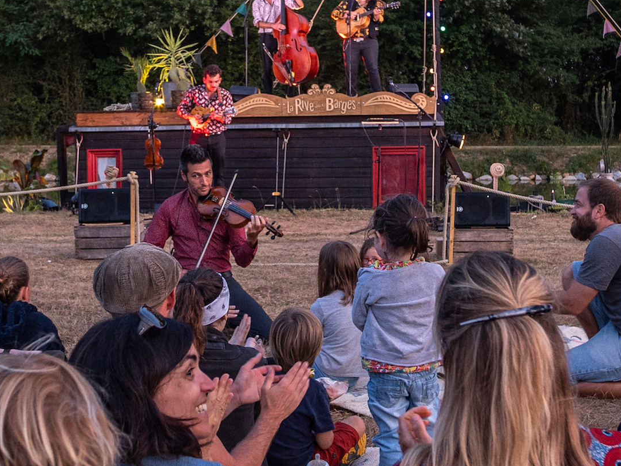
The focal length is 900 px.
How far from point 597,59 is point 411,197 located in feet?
73.9

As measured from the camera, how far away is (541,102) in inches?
942

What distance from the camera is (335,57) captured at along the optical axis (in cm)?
2317

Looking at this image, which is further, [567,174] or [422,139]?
[567,174]

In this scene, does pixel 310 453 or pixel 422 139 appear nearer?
pixel 310 453

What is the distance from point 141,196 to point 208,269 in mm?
9524

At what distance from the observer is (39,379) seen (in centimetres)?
153

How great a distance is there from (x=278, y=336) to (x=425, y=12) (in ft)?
34.4

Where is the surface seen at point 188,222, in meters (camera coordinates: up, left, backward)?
(0.06, 0.69, -5.11)

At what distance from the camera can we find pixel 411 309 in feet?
11.0

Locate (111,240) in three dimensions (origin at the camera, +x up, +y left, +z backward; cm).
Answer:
(-7, 199, -896)

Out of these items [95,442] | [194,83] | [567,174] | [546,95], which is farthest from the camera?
[546,95]

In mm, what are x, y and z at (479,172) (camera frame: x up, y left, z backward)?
(1263, -3520, -18561)

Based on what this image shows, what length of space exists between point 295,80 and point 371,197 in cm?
237

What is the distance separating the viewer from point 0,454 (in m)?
1.50

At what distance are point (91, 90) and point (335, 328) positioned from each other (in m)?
20.2

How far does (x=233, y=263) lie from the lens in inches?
373

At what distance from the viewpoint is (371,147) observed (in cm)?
1281

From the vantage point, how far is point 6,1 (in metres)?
23.3

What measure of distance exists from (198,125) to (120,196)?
4.82ft

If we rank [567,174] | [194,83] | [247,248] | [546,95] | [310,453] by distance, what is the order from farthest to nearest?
[546,95], [567,174], [194,83], [247,248], [310,453]

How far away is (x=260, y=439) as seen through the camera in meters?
2.48

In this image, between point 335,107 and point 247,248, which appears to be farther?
point 335,107
